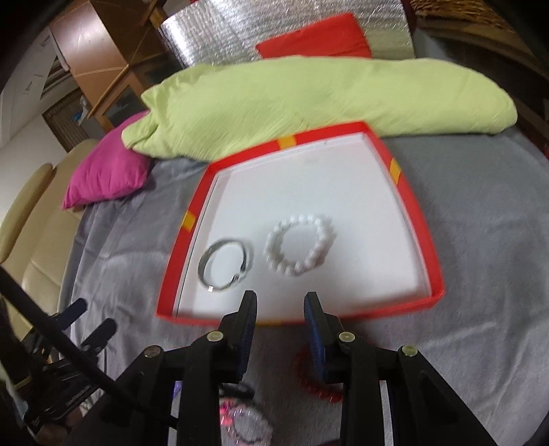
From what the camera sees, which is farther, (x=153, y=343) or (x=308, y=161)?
(x=308, y=161)

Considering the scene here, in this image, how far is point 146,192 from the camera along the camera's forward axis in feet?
1.680

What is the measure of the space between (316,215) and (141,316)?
0.268m

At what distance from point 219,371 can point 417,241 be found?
0.570 ft

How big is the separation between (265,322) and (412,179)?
0.718 ft

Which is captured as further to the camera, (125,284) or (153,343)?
(125,284)

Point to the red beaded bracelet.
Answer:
(317, 384)

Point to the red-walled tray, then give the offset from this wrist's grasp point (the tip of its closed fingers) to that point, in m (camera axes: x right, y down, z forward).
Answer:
[417, 212], offset (0.115, -0.061, 0.018)

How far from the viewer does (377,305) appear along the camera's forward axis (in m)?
0.145

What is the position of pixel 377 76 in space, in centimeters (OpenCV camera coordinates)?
(15.1, -25.3, 22.1)

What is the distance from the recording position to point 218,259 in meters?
0.237

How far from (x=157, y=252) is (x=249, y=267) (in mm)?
191

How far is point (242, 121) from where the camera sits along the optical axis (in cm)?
31.9

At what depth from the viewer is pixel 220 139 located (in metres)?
0.354

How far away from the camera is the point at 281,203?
0.817 feet

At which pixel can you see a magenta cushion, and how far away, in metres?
(106, 171), 0.435 metres

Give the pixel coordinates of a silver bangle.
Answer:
[224,266]

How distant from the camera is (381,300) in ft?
0.478

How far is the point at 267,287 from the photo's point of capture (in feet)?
0.629

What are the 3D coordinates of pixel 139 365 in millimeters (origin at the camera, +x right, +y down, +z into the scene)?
(-49, 43, 53)

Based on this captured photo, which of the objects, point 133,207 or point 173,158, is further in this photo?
point 133,207

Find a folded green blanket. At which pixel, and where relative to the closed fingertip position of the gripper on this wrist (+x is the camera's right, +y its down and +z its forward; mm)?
(308, 99), offset (47, -258, 143)

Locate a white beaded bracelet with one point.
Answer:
[299,245]
